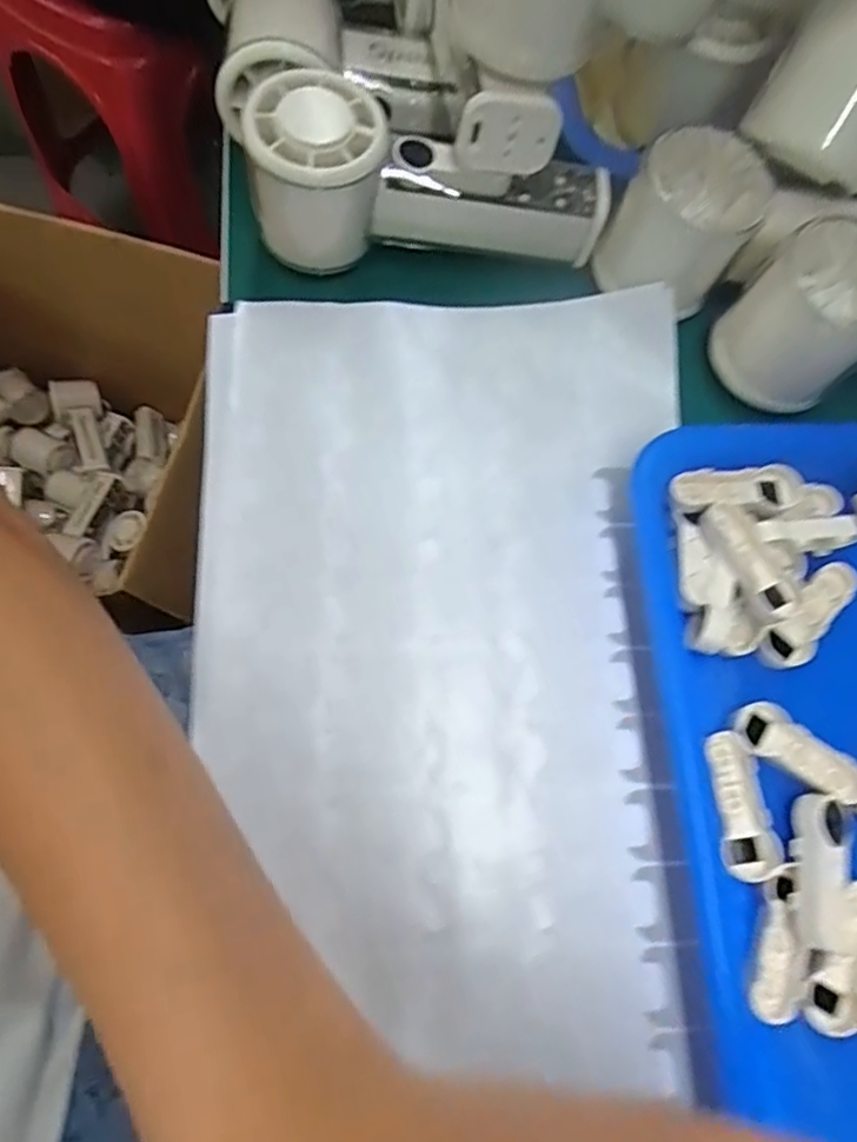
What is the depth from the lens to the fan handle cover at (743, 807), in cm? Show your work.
Edges: (714, 733), (761, 883)
Actual span across the line of sight ~ 5.7 cm
Span in pixels = sqrt((761 - 714)**2 + (883 - 733)**2) = 157 px
Focal length ~ 700 px
Depth = focal length * actual span / span in pixels = 700 * 5.7 / 157 = 25.4 cm
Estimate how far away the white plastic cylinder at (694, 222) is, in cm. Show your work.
Edges: (708, 125), (610, 291)
Actual span across the line of sight ~ 8.3 cm
Span in pixels = sqrt((708 - 610)**2 + (291 - 125)**2) = 193 px
Depth = focal length * actual span / span in pixels = 700 * 8.3 / 193 = 30.1 cm
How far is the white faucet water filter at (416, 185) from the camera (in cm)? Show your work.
Edges: (240, 123), (591, 253)
Actual span across the line of sight ~ 16.4 cm
Span in pixels = sqrt((591 - 240)**2 + (253 - 123)**2) = 374 px
Depth = focal length * actual span / span in pixels = 700 * 16.4 / 374 = 30.7 cm
